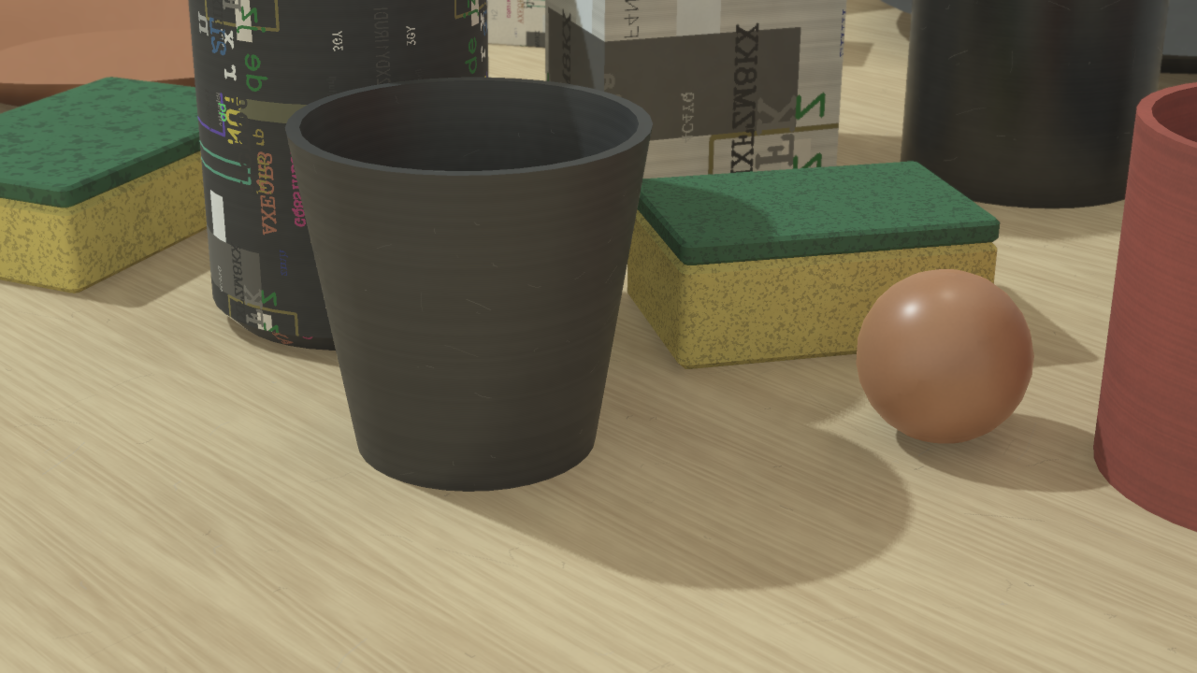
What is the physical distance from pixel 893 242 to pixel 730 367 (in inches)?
2.03

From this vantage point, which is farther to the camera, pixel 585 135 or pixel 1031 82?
pixel 1031 82

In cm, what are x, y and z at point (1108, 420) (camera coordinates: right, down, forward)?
(11.2, 1.8, 38.3)

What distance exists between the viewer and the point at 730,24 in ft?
1.851

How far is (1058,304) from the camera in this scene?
485mm

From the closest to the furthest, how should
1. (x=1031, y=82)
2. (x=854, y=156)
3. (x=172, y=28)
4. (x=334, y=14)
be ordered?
(x=334, y=14)
(x=1031, y=82)
(x=854, y=156)
(x=172, y=28)

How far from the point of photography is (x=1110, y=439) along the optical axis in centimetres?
38.3

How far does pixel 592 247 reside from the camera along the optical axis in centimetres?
36.0

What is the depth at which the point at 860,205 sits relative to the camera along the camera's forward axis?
455 mm

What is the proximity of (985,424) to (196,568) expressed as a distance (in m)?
0.173

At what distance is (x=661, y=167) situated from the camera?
0.574 m

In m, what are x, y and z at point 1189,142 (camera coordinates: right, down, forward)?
(0.117, -0.039, 0.346)

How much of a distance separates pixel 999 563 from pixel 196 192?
0.283 meters

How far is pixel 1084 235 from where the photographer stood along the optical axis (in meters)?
0.539

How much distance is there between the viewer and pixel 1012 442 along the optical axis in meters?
0.403

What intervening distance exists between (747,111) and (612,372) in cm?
16.9

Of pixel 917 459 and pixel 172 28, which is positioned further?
pixel 172 28
